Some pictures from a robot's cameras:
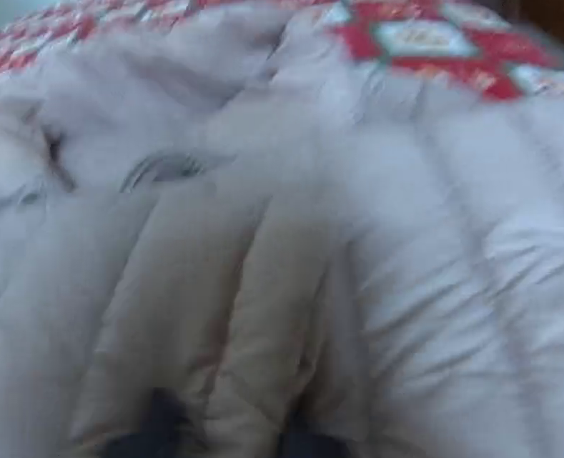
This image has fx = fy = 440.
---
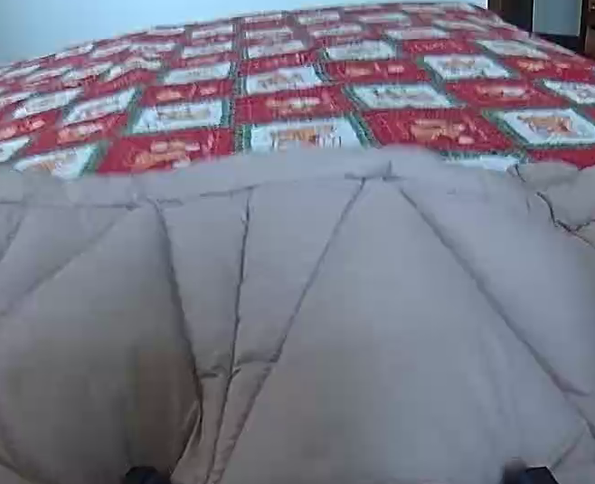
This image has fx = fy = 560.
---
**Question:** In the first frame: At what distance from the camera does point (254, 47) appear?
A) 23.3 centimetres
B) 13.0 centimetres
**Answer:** A) 23.3 centimetres

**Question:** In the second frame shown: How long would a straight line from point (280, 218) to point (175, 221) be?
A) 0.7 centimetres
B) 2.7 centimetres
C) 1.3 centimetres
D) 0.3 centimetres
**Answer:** B) 2.7 centimetres

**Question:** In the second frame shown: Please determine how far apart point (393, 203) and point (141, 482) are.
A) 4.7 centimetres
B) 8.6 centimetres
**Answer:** B) 8.6 centimetres

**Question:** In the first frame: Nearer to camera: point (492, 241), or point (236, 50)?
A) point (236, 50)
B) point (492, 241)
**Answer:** B) point (492, 241)

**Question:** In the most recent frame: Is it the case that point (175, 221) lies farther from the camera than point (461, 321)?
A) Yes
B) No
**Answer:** A) Yes

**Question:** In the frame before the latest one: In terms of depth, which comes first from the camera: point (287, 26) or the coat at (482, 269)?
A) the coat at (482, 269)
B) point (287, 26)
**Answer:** A) the coat at (482, 269)

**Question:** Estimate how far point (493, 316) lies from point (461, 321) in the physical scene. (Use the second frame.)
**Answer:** 0.9 centimetres

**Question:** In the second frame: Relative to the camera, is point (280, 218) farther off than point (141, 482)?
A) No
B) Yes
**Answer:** B) Yes

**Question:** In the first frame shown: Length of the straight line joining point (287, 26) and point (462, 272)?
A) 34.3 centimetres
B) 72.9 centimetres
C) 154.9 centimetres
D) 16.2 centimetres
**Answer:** D) 16.2 centimetres

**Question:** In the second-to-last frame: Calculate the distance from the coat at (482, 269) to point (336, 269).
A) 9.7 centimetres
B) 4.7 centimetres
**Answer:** B) 4.7 centimetres

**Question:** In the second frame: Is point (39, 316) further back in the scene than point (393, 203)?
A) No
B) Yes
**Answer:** A) No

